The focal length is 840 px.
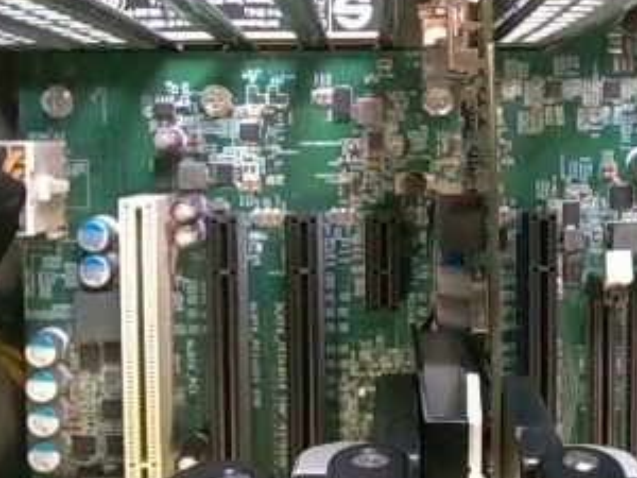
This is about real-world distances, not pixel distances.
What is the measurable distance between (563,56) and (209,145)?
9.8cm

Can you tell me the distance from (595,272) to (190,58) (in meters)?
0.122

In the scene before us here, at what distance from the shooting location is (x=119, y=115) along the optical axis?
22.5cm

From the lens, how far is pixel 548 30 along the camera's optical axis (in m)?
0.179

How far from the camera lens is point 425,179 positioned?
22.1 centimetres

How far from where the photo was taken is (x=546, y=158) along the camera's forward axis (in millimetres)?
219

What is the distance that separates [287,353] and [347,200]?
0.043 meters

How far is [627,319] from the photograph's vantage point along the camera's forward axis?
0.219m

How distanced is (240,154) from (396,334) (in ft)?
0.209

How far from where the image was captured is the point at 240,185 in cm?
22.5

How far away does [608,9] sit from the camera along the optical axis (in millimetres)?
155

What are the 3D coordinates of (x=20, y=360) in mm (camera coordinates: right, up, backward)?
(-79, -32, -233)

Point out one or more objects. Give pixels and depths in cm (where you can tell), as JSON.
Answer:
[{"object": "motherboard", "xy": [270, 120], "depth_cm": 22.3}, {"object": "gpu", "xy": [446, 449]}]

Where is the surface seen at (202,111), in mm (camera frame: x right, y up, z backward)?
(-30, 34, -224)

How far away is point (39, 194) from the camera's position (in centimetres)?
20.9
